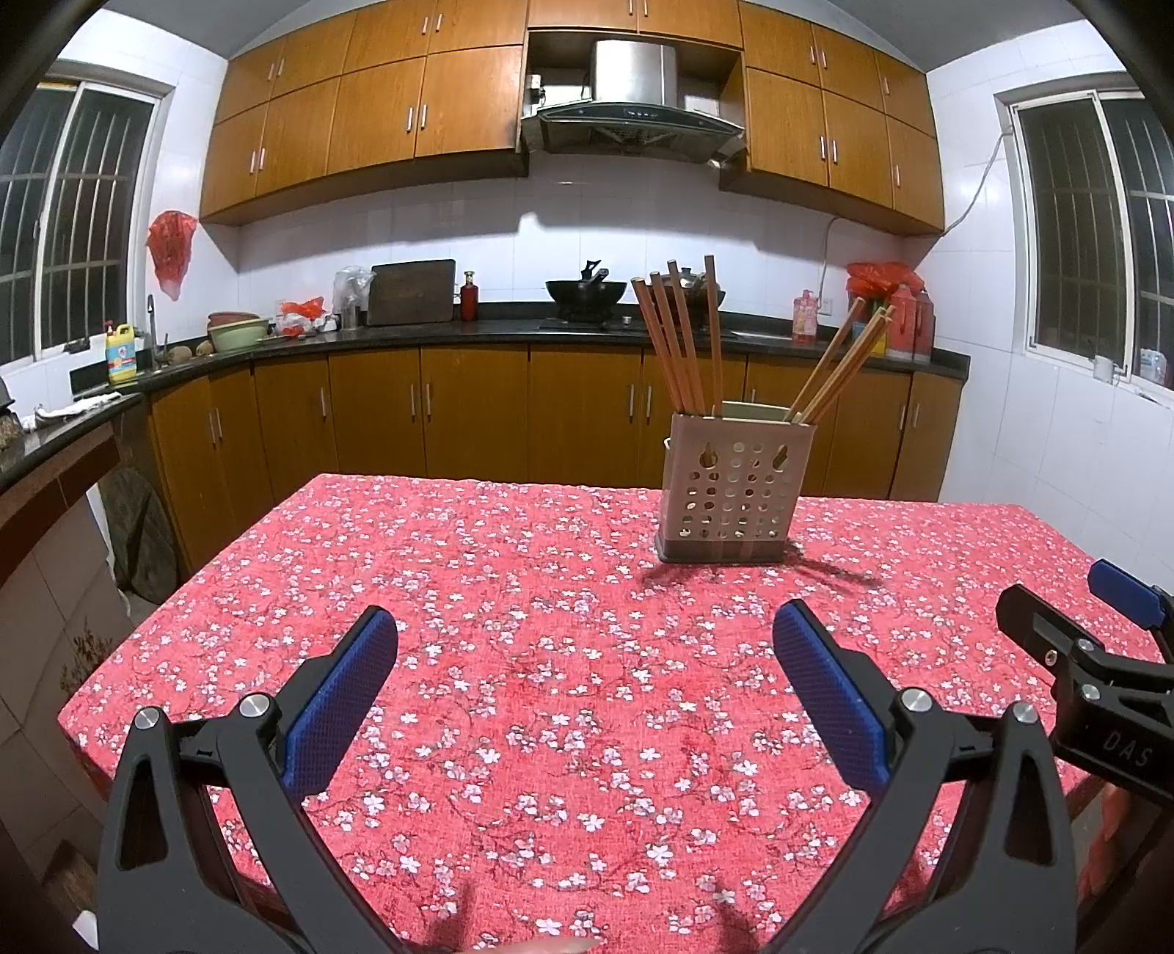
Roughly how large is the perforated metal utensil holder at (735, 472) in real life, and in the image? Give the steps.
Physical size: about 15.7 cm
Opposite edges: (727, 563), (744, 403)
Apparent size = sqrt((744 - 727)^2 + (563 - 403)^2) = 161 px
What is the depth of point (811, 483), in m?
1.68
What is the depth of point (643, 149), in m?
1.60
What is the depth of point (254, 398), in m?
1.45
